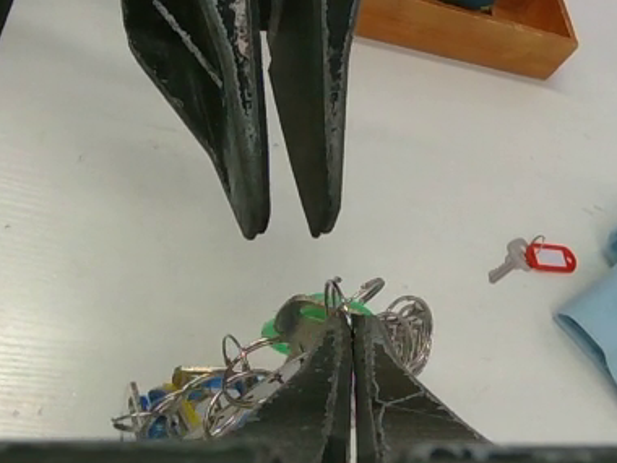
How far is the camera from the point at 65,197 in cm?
36.3

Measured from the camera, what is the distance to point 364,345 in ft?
0.392

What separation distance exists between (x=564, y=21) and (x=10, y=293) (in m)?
0.485

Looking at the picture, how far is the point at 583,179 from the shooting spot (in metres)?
0.523

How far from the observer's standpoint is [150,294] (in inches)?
13.84

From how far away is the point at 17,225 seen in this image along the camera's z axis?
0.347 meters

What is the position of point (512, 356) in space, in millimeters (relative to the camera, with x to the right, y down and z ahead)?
(136, 84, 411)

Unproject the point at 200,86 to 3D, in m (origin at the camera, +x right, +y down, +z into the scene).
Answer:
(-0.029, -0.039, 0.178)

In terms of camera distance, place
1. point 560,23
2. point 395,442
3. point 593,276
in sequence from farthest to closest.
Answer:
point 560,23 > point 593,276 > point 395,442

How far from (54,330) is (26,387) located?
30mm

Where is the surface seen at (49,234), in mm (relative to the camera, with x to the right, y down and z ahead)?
(-137, 2, 350)

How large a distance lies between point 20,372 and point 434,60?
0.388m

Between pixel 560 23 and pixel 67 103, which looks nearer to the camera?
pixel 67 103

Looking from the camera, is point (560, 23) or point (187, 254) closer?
point (187, 254)

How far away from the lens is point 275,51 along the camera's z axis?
186 mm

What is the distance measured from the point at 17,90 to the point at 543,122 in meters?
0.406

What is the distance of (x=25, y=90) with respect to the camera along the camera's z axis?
38.8 cm

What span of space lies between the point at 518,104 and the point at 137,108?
0.320m

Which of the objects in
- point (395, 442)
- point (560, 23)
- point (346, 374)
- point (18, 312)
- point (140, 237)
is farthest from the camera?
point (560, 23)

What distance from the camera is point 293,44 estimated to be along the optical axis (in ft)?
0.558

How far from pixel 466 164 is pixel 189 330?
25.3cm

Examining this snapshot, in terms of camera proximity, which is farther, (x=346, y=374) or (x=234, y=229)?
(x=234, y=229)

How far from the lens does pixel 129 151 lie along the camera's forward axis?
39.0 cm
